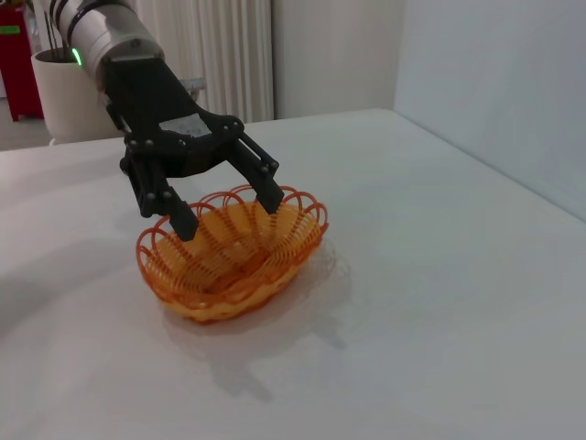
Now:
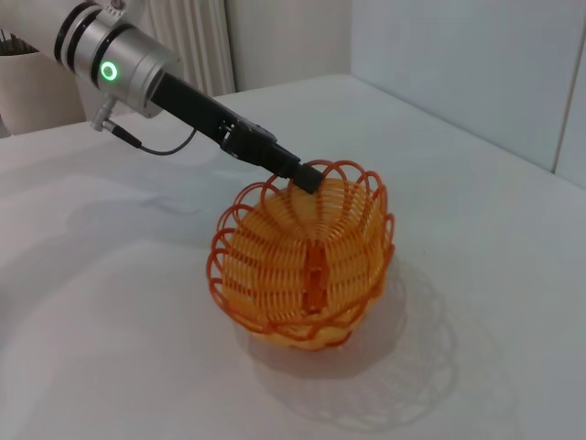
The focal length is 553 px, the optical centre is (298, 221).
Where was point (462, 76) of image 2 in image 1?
[507, 122]
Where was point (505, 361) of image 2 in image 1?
[540, 409]
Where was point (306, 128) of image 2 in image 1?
[347, 160]
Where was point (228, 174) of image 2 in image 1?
hidden
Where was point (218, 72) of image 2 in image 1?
[258, 97]
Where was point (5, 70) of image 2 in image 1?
[55, 78]
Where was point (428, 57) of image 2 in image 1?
[473, 101]
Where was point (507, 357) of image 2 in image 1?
[542, 405]
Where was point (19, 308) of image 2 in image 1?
[67, 311]
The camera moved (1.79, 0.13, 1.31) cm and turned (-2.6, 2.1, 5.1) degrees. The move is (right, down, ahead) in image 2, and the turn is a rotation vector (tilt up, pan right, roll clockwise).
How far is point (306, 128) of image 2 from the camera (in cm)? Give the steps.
Same point in image 1: (347, 160)
Lens distortion: small
Corrected for the turn = (347, 160) rotated by (2.6, -2.1, -5.1) degrees = (320, 131)
Disparity in x = 320 - 306 = 14 px
Pixels from centre = 320 - 298 = 22 px
Depth = (focal length * move right - pixels from centre * move ahead) / disparity = (553 * 1.79 - 22 * 1.31) / 14 = (989.87 - 28.82) / 14 = 961.05 / 14 = 68.6 cm
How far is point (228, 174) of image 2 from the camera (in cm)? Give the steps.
Same point in image 1: hidden, so can't triangulate
Depth by eye: about 58.0 cm
